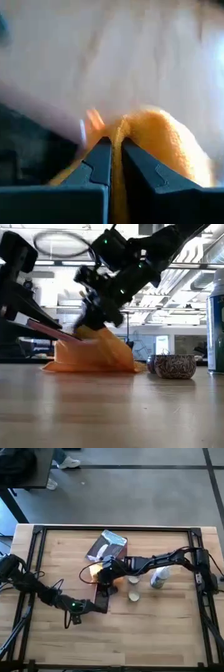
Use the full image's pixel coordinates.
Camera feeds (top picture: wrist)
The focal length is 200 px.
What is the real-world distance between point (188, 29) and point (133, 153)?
0.26 meters

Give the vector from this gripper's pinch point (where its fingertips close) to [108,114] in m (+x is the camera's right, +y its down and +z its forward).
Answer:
(-0.007, -0.017, 0.077)

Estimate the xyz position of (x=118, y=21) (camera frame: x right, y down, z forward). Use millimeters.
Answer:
(7, -108, 241)

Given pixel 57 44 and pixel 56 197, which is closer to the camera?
pixel 56 197

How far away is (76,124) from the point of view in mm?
172

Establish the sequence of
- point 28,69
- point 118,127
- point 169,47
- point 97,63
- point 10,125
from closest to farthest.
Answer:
point 118,127, point 10,125, point 28,69, point 97,63, point 169,47

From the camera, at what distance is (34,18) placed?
0.20 meters

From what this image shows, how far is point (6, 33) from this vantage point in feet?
0.60

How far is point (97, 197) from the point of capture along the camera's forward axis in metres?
0.03

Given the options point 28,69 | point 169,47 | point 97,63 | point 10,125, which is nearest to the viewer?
point 10,125

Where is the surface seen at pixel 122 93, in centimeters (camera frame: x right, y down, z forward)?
(1.0, -1.8, 20.1)

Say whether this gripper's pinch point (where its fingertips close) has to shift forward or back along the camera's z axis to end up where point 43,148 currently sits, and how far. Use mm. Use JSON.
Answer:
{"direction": "forward", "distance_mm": 45}

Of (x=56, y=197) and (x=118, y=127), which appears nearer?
(x=56, y=197)

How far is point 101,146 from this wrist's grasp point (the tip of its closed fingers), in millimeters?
21

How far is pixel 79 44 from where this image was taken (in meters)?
0.21

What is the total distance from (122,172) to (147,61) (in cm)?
16.8

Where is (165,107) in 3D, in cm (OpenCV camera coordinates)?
(5.5, -0.5, 21.3)

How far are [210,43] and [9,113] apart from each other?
27.2cm

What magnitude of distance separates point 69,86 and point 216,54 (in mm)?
211

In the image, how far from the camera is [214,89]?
251 millimetres

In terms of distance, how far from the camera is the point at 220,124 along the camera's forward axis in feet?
0.76

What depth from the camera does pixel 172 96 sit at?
0.22 metres

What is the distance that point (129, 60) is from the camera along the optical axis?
0.730ft

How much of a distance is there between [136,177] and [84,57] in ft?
0.52

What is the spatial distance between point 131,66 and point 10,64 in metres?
0.12

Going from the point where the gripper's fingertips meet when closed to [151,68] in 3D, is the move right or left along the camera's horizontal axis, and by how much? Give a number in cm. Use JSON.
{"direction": "right", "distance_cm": 4.0}
